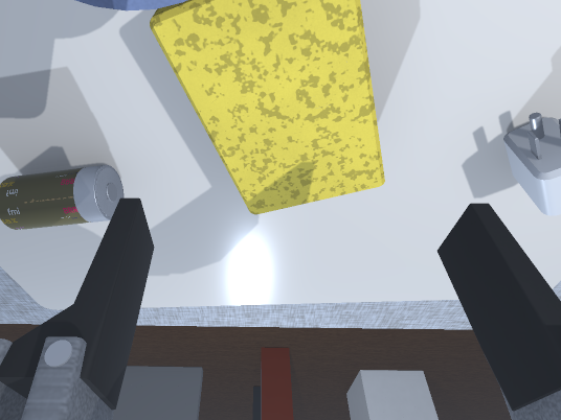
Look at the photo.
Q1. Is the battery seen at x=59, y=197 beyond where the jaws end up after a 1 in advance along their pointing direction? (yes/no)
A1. yes

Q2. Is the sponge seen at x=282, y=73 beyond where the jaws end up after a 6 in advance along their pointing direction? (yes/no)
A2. no

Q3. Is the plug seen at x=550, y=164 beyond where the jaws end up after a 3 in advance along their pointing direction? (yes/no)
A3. no

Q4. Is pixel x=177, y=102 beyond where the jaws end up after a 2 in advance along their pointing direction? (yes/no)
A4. yes

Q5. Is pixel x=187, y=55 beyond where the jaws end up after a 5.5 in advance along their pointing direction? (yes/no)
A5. no

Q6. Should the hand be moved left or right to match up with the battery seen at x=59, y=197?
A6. left

